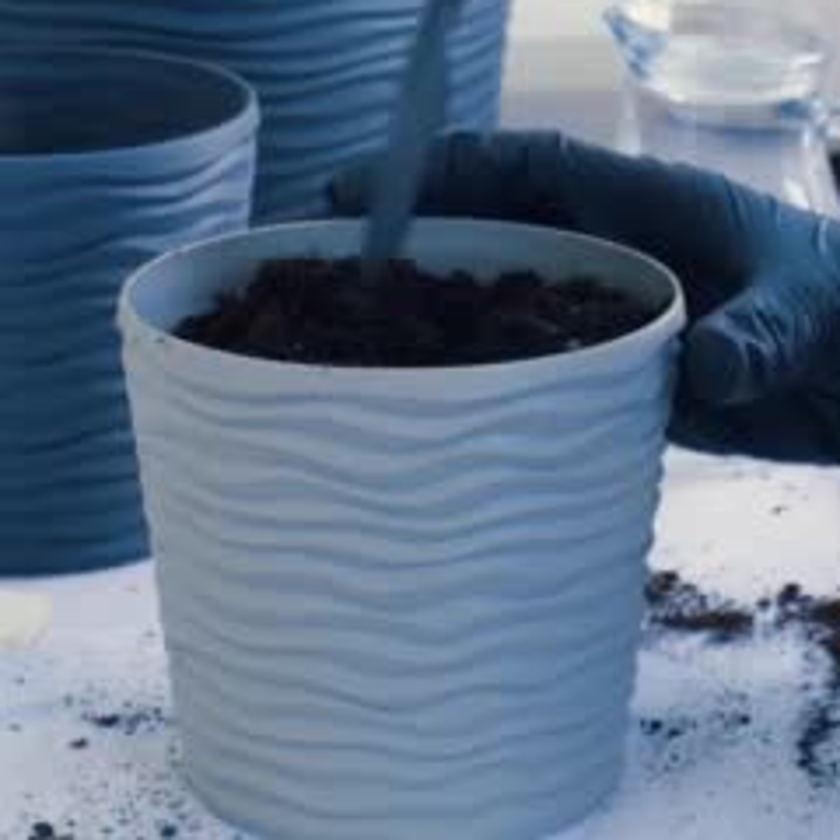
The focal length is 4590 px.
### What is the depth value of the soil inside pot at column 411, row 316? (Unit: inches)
41.4 inches.

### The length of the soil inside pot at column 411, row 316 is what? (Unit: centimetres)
11.0 centimetres.

